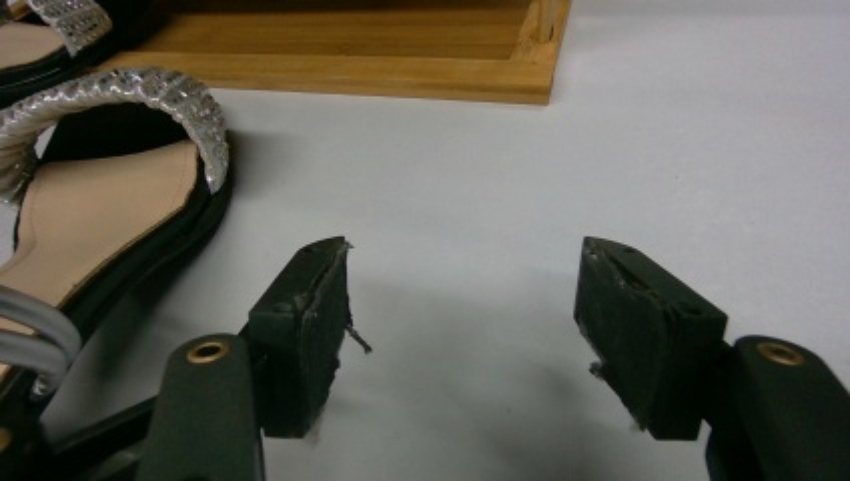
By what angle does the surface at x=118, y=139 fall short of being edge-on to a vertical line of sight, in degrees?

44°.

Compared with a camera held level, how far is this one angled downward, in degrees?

51°.

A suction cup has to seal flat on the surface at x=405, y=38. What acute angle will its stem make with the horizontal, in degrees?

89°.

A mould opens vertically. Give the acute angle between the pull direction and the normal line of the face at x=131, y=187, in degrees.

8°.

